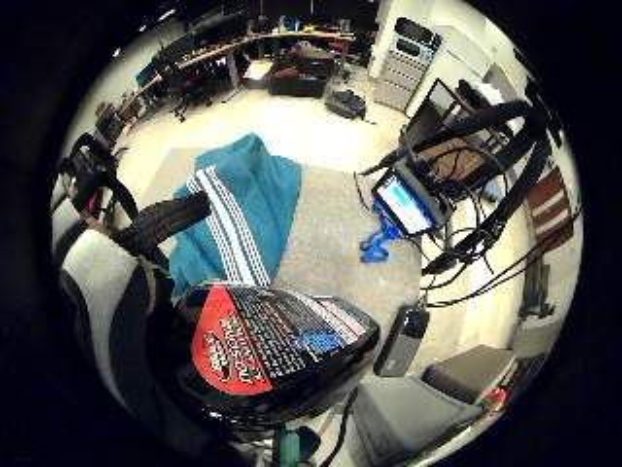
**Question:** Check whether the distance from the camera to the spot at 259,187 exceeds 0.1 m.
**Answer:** yes

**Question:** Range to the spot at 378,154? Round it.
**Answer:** approximately 1.01 m

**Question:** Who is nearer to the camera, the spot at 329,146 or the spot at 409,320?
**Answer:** the spot at 409,320

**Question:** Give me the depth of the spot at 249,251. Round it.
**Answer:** approximately 0.23 m

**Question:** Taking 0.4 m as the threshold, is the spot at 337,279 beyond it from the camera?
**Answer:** no

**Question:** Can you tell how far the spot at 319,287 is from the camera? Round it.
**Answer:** approximately 0.25 m

